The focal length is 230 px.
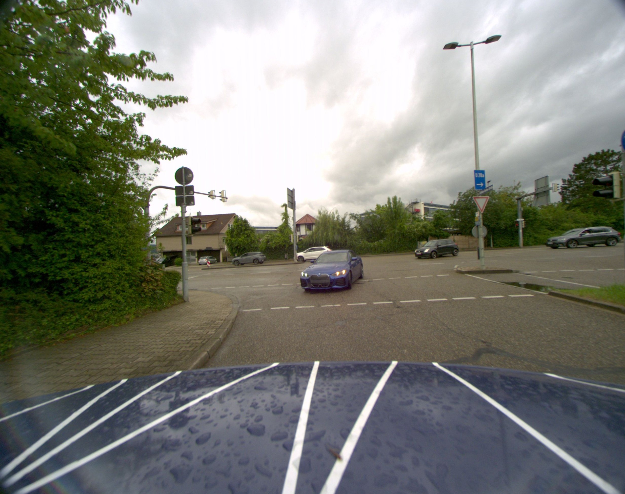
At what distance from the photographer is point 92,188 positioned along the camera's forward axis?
189 inches

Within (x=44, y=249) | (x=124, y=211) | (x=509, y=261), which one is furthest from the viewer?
(x=509, y=261)

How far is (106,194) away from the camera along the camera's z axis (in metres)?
5.14

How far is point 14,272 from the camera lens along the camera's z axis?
388cm

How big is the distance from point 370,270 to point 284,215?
24.0 metres

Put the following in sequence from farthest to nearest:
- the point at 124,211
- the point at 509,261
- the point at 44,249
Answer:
the point at 509,261 > the point at 124,211 > the point at 44,249

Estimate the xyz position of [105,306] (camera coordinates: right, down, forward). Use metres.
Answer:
(-4.15, 1.20, 4.74)

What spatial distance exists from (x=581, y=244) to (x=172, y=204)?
2871 centimetres

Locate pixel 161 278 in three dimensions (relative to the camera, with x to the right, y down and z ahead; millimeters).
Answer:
(-4283, 889, 6655)

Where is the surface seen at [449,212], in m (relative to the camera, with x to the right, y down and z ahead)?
(19.78, -4.97, 32.61)

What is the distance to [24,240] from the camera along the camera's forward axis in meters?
4.15

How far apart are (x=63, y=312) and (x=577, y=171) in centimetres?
6209

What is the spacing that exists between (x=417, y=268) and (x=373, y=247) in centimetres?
1850

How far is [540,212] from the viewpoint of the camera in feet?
99.0

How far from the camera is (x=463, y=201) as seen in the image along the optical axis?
103 feet

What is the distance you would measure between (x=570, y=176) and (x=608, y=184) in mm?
51657

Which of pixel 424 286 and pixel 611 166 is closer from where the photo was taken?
pixel 424 286

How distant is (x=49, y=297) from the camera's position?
13.8 ft

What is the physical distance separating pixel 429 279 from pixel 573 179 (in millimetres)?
49647

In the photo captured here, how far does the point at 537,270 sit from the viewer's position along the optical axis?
11.0 meters

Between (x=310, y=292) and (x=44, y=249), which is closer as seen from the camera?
(x=44, y=249)

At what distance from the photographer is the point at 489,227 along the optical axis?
2963 centimetres

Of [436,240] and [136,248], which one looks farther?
[436,240]
